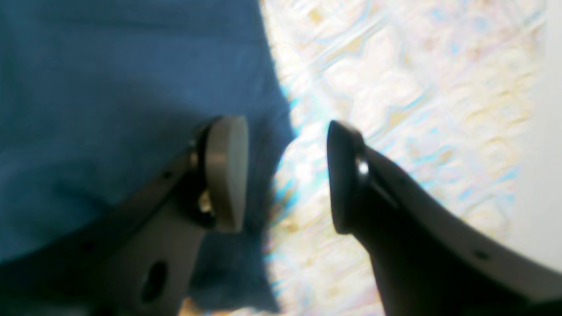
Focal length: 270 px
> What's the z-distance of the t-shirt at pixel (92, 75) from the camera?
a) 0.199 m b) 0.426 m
a) 0.199 m
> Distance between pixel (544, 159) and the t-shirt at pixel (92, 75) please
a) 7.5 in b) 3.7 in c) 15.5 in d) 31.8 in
c) 15.5 in
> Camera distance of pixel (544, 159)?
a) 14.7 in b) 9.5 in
b) 9.5 in
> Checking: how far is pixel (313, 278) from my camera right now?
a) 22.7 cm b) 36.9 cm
a) 22.7 cm
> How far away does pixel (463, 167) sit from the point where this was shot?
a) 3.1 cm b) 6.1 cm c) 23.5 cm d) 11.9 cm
c) 23.5 cm
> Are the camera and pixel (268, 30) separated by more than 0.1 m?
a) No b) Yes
b) Yes
